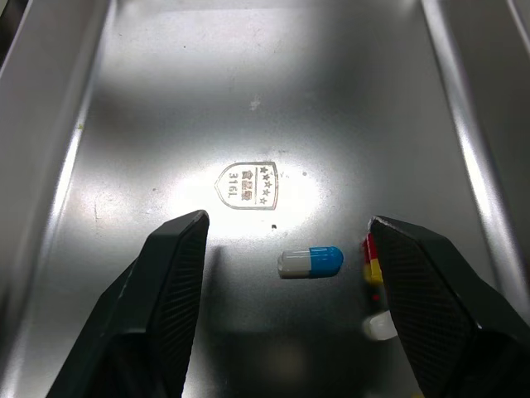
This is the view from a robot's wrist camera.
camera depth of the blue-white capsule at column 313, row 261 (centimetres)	11.0
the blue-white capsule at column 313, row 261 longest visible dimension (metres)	0.022
